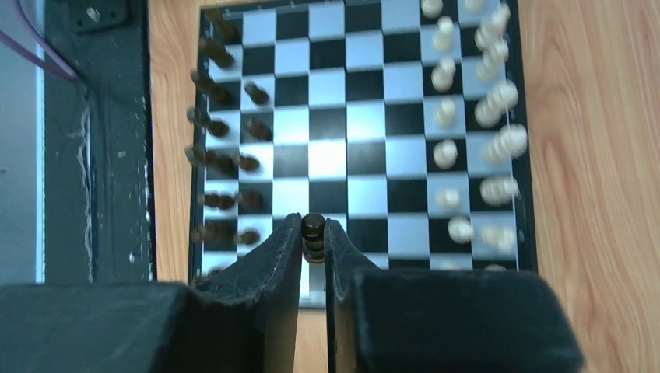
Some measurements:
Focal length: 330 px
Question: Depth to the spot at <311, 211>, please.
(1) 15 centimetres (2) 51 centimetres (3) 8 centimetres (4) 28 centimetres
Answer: (4)

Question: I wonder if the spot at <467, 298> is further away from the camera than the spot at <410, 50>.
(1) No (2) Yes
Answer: (1)

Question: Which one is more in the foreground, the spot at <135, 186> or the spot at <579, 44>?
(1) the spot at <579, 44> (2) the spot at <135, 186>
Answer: (1)

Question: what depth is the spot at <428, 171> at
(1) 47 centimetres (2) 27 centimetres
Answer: (2)

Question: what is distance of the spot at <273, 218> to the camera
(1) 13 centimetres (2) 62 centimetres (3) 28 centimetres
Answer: (3)

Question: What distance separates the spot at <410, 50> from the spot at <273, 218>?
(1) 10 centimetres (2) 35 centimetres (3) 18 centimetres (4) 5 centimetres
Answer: (3)

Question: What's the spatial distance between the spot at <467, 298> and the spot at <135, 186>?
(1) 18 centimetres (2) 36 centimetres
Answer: (2)

